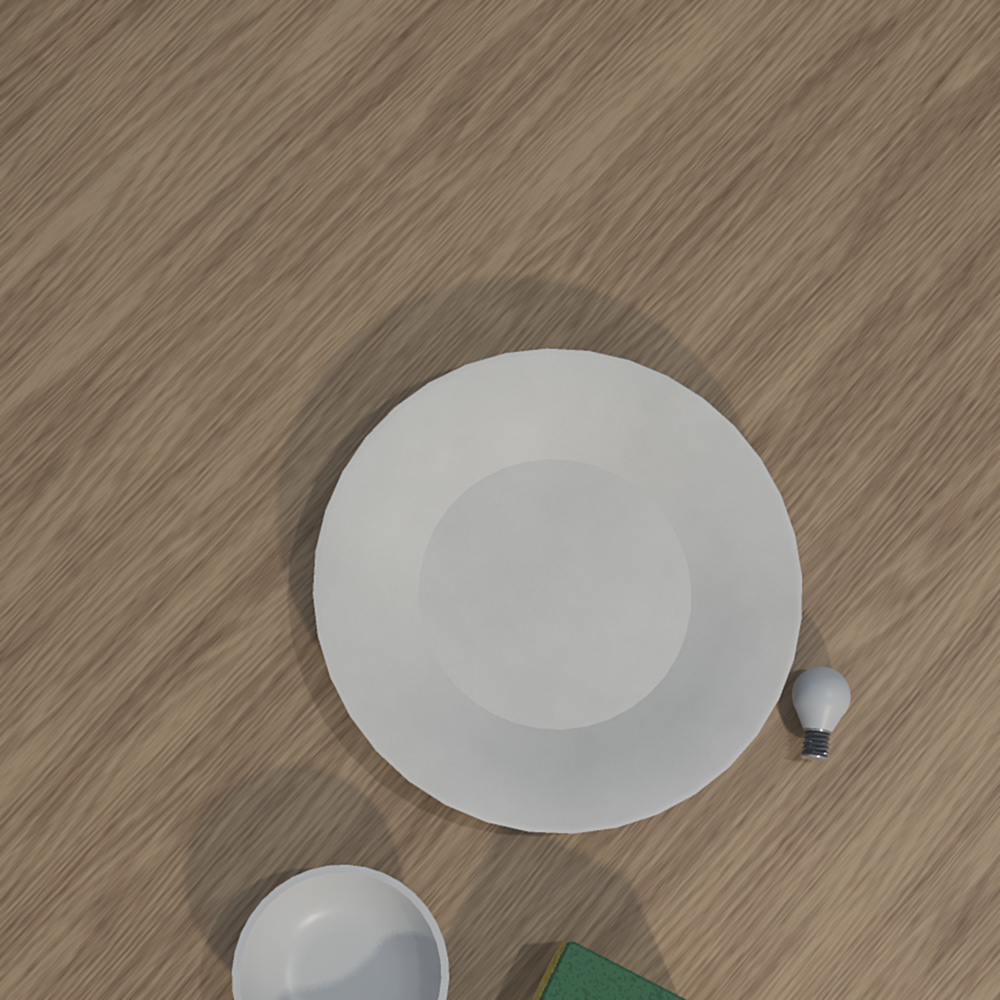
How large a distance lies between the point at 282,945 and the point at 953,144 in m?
0.459

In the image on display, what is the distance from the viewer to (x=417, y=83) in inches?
34.90

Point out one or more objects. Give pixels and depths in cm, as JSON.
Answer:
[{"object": "plate", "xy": [557, 591], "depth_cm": 83.8}]

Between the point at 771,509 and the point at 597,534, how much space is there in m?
0.074

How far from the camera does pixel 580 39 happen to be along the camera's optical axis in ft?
2.939

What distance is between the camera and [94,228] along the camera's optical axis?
2.831 ft

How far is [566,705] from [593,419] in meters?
0.122

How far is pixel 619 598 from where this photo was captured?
2.753 ft

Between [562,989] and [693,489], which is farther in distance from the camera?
[693,489]

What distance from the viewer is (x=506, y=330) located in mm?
865

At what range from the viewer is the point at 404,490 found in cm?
83.5

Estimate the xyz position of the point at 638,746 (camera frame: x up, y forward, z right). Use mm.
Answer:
(-102, 820, 57)

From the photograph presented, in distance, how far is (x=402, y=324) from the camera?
86.3cm

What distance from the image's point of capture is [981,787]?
2.742 ft

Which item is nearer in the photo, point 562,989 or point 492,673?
point 562,989

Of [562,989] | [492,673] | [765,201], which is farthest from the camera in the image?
[765,201]

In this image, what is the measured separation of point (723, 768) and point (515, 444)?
0.162m

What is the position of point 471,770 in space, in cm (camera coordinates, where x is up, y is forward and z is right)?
(-11.0, 80.8, -1.2)
